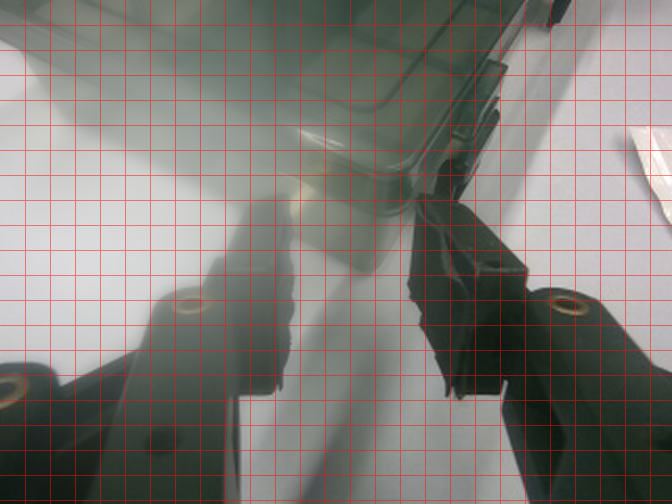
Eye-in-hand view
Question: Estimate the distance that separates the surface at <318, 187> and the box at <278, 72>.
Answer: about 76 millimeters

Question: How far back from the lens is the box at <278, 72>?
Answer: about 159 millimeters

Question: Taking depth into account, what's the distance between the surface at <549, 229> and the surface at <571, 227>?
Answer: about 7 millimeters

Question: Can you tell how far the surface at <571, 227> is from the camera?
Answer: about 140 millimeters

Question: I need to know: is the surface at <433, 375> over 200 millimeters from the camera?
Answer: no

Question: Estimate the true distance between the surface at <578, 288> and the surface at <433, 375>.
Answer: about 50 millimeters

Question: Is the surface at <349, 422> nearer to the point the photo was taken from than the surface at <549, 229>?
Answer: yes

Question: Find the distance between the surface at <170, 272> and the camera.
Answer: about 128 millimeters

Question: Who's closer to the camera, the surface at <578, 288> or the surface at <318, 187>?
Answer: the surface at <318, 187>

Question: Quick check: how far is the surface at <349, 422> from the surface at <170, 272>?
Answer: about 64 millimeters

